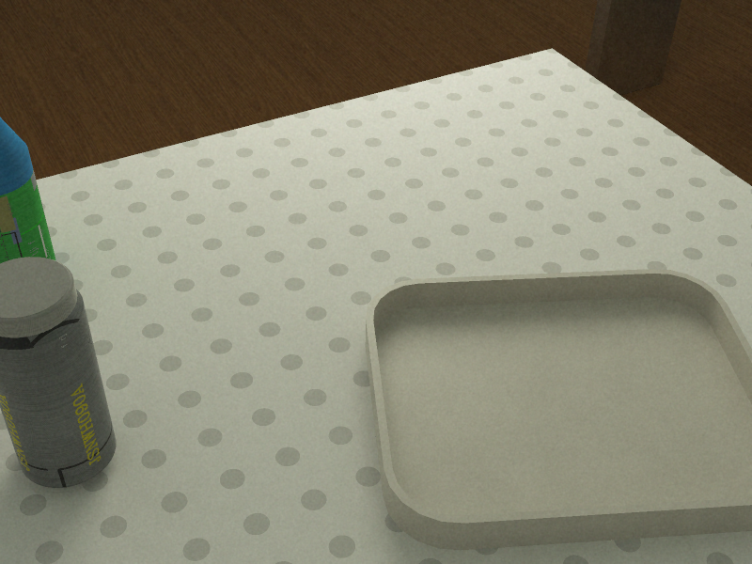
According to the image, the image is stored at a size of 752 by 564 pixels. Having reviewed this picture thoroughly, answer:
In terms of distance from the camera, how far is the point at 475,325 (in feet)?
2.45

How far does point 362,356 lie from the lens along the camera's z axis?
0.72 metres

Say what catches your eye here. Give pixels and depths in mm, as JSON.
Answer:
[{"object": "tray", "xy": [560, 408], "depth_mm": 683}]

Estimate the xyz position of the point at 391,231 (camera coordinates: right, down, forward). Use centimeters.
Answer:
(1.4, -4.4, 84.1)

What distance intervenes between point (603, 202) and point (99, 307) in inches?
17.81

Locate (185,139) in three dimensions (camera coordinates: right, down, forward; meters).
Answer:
(-0.424, -0.317, 2.145)

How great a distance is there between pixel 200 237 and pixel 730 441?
453 millimetres

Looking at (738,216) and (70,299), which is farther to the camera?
(738,216)

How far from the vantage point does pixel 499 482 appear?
0.63 meters

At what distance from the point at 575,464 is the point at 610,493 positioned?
3.0 centimetres

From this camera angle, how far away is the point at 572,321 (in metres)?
0.75

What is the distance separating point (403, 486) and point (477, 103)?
50.8 centimetres

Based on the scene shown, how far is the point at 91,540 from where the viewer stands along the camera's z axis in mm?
595

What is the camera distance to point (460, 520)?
57.9cm

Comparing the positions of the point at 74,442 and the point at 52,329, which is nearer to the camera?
the point at 52,329

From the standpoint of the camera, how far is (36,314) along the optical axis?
1.744 feet

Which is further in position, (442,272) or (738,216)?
(738,216)

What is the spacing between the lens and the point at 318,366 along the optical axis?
714 millimetres
